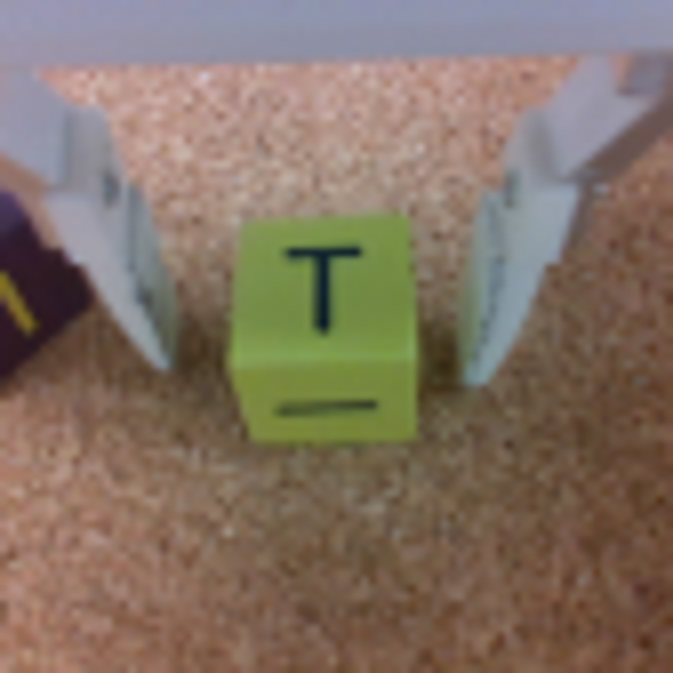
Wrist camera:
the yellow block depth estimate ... 19 cm.
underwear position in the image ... Can't see any underwear.
